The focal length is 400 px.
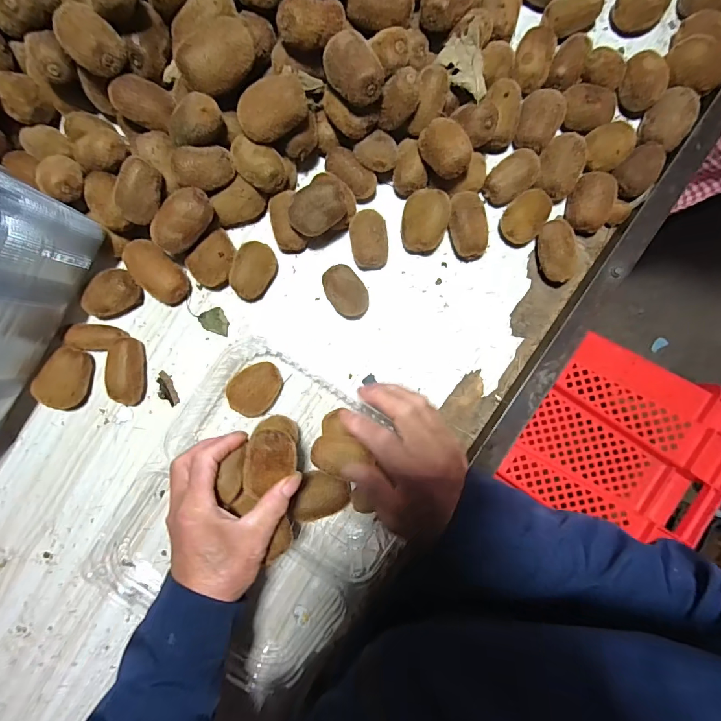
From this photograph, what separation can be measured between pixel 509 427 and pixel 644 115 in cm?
40.6

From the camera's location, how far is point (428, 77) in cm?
41.5

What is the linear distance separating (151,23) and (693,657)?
2.153ft

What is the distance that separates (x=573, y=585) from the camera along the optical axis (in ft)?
1.019

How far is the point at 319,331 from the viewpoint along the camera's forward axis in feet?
1.573

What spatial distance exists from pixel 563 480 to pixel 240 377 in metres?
0.570

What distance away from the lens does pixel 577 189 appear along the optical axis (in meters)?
0.464

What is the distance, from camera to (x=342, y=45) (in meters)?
0.375

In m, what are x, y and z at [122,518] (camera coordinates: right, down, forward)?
(-0.287, 0.190, 0.481)

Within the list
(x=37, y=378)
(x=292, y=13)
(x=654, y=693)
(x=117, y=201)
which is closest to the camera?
(x=654, y=693)

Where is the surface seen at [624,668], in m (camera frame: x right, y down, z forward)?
(0.129, 0.150, 0.195)

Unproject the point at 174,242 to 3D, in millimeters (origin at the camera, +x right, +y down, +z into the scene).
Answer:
(-193, -122, 414)

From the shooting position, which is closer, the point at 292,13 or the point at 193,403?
the point at 292,13

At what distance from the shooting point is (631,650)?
20.0 centimetres

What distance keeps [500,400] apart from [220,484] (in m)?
0.327

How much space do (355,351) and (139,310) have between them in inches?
10.44

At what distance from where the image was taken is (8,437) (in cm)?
48.0

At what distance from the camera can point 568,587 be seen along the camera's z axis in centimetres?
31.2

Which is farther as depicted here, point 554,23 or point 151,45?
point 554,23

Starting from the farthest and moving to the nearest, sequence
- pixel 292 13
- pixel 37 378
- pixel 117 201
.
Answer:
pixel 37 378 > pixel 117 201 > pixel 292 13

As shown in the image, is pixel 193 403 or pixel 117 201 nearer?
pixel 117 201

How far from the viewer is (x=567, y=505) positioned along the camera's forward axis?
0.684 metres

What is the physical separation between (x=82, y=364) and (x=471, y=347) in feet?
1.497
